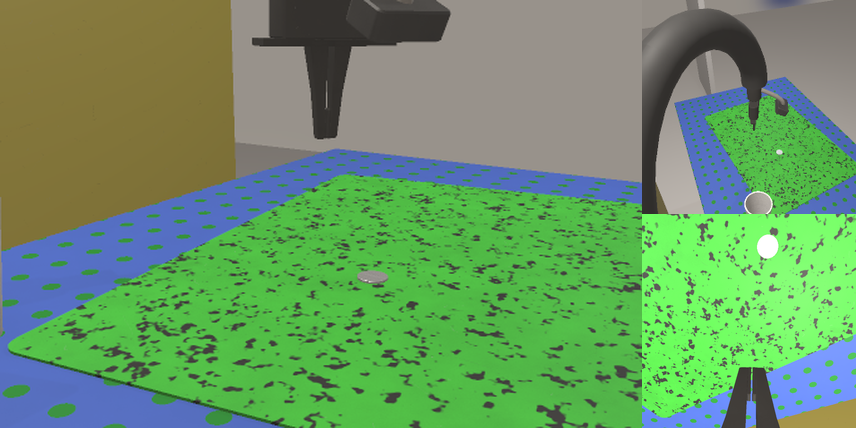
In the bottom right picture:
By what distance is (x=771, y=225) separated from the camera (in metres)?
0.15

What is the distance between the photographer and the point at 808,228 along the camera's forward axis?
15.1 cm

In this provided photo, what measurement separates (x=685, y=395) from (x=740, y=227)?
28.3 cm

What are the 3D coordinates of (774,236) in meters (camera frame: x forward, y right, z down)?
(0.155, 0.028, -0.092)

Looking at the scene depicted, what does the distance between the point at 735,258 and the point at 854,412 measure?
0.53 metres

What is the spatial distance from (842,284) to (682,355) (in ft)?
0.81

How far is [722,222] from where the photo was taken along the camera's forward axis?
0.15m

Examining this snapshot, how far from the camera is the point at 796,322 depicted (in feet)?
0.65

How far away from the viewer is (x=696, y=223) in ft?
0.50

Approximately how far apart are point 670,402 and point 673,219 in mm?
296

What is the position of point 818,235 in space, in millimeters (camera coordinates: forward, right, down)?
(154, 75, -92)

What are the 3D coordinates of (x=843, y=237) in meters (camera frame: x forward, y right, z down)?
(0.154, 0.103, -0.091)

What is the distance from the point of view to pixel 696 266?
0.559 ft

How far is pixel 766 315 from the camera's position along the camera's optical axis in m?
0.20

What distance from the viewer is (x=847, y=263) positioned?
0.540ft

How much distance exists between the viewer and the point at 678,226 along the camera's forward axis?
6.05 inches

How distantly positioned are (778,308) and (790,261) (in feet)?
0.19
